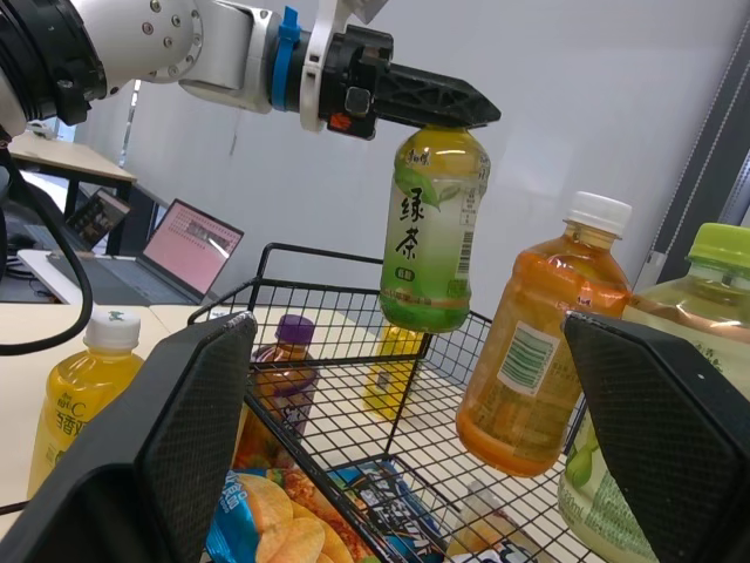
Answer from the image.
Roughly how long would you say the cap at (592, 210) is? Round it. 3 centimetres
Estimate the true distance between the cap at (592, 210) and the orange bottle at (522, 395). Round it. 10 centimetres
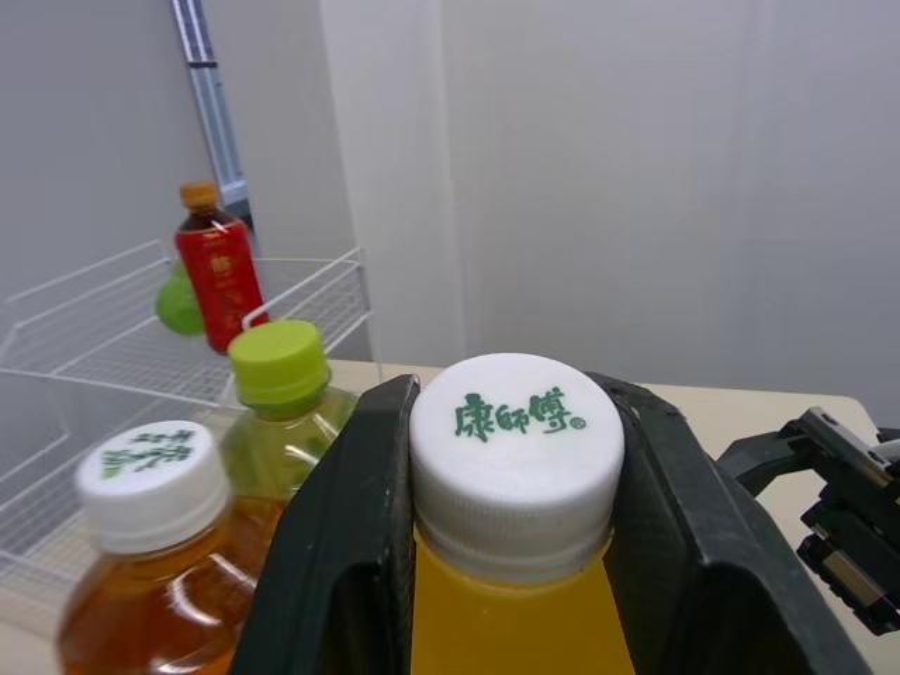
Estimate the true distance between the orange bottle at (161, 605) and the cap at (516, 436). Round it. 12 centimetres
